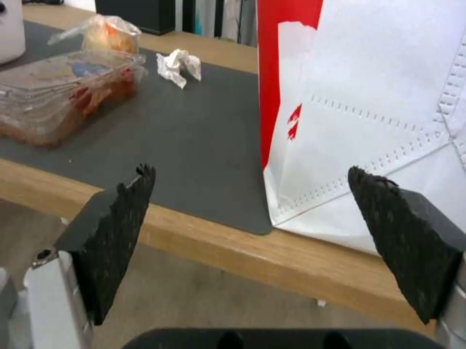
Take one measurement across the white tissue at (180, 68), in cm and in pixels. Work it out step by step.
True size: about 8.0 cm
Edge pixels: (157, 69), (200, 68)
Size in pixels = sqrt((200 - 157)^2 + (69 - 68)^2) = 43 px
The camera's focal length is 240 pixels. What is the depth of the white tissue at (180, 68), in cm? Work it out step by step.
Depth = focal length * true size / size in pixels = 240 * 8.0 / 43 = 44.7 cm
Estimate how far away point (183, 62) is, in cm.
43.7
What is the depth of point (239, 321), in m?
1.015
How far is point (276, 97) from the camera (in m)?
0.209
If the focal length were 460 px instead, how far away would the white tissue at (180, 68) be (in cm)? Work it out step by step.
Depth = focal length * true size / size in pixels = 460 * 8.0 / 43 = 85.6 cm
